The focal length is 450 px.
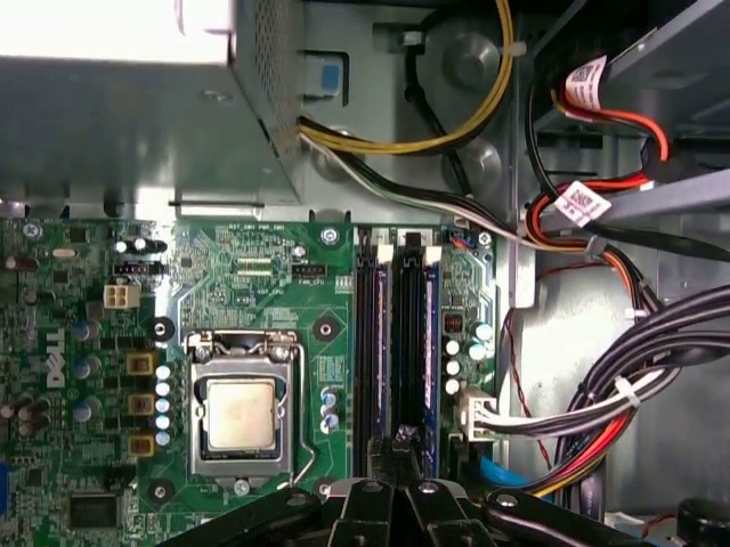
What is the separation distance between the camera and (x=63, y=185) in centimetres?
17.0

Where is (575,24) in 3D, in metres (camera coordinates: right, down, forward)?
(0.086, -0.105, 0.184)

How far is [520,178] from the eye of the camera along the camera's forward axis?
0.222m

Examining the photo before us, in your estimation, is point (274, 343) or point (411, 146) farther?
point (274, 343)

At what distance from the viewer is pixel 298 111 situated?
0.192 meters

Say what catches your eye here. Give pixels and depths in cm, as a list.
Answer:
- processor socket (243, 399): 20.3 cm
- green board (262, 296): 20.9 cm

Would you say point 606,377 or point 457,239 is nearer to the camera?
point 606,377

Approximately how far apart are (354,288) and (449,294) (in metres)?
0.046

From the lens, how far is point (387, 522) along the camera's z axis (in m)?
0.088

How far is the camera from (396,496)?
0.370ft

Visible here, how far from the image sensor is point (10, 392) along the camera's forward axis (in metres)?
0.201

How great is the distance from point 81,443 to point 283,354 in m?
0.101

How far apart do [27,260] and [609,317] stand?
0.285 metres

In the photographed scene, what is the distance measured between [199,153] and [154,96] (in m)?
0.042

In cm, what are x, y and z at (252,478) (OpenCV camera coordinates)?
(-5.2, 9.2, 20.6)

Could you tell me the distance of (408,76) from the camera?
8.71 inches

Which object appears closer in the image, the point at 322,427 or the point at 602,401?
the point at 602,401

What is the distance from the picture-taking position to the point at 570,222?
0.173m
